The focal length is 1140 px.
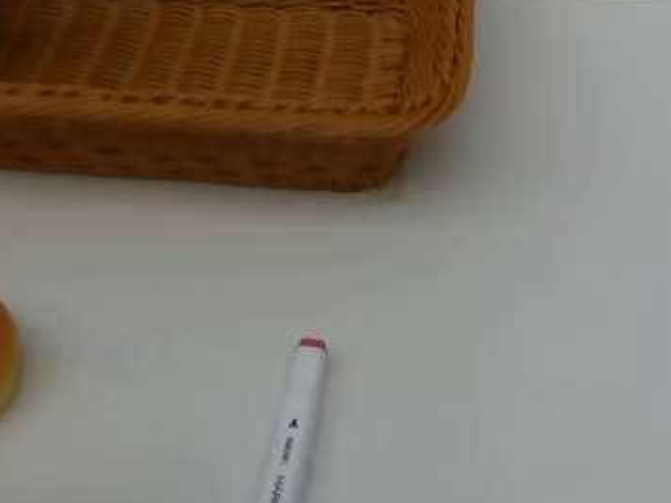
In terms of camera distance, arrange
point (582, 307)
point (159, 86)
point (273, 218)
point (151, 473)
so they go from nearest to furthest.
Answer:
point (151, 473)
point (582, 307)
point (273, 218)
point (159, 86)

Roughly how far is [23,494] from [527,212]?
262 mm

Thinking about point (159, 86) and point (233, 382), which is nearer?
point (233, 382)

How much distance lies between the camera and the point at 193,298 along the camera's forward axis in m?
0.511

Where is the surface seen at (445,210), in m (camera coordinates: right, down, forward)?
(0.052, -0.019, 0.549)

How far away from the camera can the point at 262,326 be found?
49.9 centimetres

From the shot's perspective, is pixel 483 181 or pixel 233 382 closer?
pixel 233 382

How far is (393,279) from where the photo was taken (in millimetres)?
517

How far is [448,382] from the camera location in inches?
18.70

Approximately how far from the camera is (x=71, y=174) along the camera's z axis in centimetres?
57.0

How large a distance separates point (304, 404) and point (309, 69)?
0.766 ft

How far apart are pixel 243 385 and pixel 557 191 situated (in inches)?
7.33

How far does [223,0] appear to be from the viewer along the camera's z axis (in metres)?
0.666

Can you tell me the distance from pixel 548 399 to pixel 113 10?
352mm

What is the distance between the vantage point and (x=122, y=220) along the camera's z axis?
1.796 feet

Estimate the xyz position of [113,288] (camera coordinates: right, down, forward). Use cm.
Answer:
(-10.0, 1.7, 51.7)

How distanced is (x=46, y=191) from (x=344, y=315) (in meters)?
0.167

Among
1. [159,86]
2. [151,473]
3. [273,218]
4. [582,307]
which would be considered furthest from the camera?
[159,86]

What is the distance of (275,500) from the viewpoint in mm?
424

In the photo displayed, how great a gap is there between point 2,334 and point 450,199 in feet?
0.721

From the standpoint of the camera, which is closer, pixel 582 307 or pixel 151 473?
pixel 151 473

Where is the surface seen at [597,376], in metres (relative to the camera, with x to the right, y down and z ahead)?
(0.109, 0.052, 0.476)

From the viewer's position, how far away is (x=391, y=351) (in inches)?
19.18
